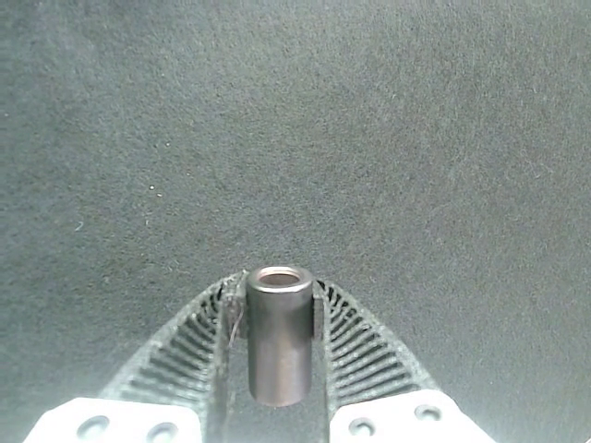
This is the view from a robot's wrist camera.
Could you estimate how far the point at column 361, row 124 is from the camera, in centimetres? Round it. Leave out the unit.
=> 22
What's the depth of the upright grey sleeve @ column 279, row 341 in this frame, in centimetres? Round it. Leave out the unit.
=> 12
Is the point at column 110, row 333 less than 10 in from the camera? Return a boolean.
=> True
